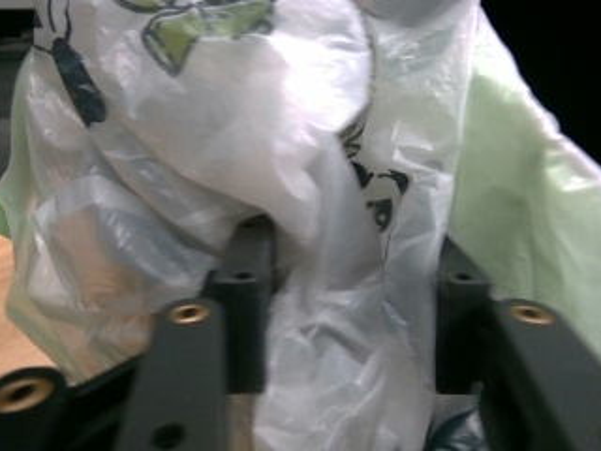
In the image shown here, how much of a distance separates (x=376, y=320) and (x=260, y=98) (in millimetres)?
57

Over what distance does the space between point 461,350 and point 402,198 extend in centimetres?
3.5

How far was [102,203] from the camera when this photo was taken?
10.2 centimetres

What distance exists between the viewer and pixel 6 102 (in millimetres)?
1462

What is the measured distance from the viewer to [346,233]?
0.098 meters

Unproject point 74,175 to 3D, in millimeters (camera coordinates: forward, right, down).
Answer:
(110, -62, -14)

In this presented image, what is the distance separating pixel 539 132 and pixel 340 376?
7.6cm

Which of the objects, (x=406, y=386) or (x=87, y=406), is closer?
(x=87, y=406)

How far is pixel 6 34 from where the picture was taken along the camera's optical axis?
1719mm

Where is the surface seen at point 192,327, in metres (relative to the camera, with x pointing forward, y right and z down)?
(0.067, -0.018, 0.017)

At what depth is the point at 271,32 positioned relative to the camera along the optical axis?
0.097 metres

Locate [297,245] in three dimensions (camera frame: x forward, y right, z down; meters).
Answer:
(0.096, -0.001, 0.005)

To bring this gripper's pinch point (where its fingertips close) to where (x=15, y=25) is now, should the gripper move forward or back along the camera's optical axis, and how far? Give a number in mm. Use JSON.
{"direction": "forward", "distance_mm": 1605}

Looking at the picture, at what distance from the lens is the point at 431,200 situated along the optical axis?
9.3cm

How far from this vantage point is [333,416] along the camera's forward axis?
0.088m

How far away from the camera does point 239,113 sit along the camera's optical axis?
9.3 centimetres

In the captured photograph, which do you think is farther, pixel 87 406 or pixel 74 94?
pixel 74 94

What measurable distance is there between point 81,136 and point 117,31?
0.030 meters

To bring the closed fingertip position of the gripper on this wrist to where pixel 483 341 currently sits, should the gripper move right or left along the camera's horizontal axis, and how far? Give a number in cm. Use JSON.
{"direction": "right", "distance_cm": 2.7}

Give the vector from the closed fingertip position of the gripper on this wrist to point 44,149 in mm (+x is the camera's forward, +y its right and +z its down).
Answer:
(1, -81, -30)

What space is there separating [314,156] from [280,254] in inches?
0.99

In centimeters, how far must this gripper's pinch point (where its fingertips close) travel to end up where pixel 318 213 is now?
2.2

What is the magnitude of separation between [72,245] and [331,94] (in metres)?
0.077

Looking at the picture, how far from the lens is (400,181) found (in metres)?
0.095

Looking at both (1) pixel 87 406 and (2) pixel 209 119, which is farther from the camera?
(2) pixel 209 119
